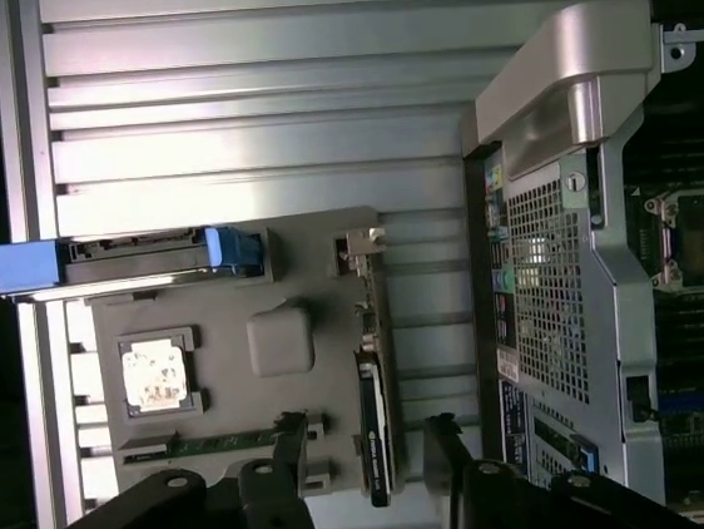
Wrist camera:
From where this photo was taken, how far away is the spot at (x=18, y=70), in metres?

0.364

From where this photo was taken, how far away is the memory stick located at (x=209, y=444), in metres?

0.348

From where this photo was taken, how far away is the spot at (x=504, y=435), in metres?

0.361

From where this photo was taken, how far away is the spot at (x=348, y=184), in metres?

0.375

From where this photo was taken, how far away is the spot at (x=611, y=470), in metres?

0.219

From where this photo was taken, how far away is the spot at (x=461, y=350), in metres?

0.378

